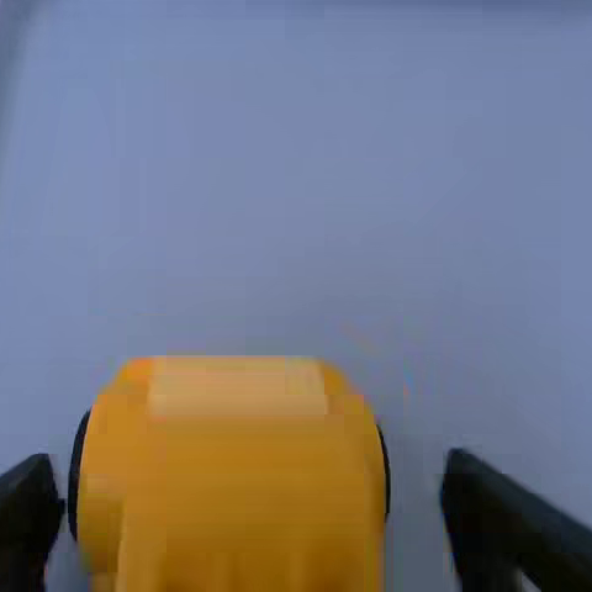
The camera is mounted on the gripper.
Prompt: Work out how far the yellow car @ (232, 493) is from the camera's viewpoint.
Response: The yellow car @ (232, 493) sits about 2.7 inches away.

